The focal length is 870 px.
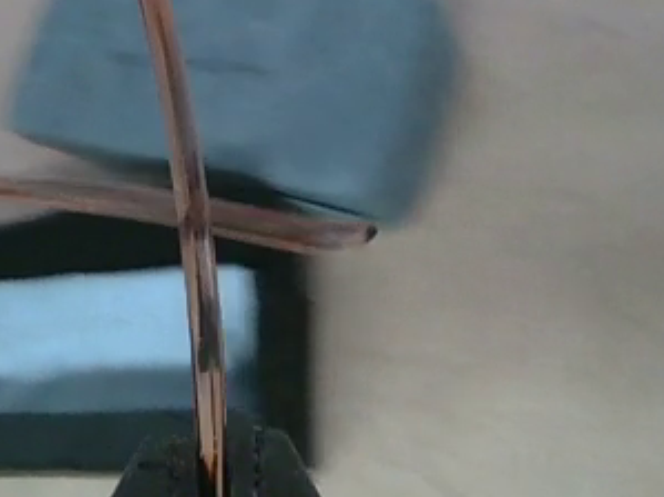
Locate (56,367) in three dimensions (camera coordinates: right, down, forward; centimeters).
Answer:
(-10.1, 4.4, 31.3)

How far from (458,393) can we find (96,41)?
0.560ft

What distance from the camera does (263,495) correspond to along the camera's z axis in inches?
3.12

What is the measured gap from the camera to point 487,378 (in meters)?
0.25

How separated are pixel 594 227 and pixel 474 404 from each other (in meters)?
0.06

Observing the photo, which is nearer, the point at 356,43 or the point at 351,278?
the point at 356,43

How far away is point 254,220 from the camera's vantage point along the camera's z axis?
0.889 feet

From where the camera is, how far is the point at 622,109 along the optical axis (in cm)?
24.8

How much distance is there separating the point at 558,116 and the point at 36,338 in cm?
19.5

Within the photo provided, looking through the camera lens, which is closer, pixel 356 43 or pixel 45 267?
pixel 356 43

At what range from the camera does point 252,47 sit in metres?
0.27

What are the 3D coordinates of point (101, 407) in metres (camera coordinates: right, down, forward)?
(-0.081, 0.056, 0.303)

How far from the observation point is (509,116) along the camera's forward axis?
0.26m

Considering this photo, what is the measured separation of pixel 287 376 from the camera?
26.2 centimetres

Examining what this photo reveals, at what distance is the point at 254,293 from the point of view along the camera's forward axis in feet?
0.89

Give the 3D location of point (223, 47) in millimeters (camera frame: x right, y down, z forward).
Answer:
(-35, -64, 271)

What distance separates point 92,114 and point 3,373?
0.359 feet

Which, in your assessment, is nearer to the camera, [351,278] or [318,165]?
[318,165]

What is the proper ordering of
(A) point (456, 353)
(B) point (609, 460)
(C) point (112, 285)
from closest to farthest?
1. (B) point (609, 460)
2. (A) point (456, 353)
3. (C) point (112, 285)

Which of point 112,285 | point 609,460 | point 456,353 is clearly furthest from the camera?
point 112,285

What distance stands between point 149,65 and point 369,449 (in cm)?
14.1

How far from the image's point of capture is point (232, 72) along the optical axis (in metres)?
0.27

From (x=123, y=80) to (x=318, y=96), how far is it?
0.256ft
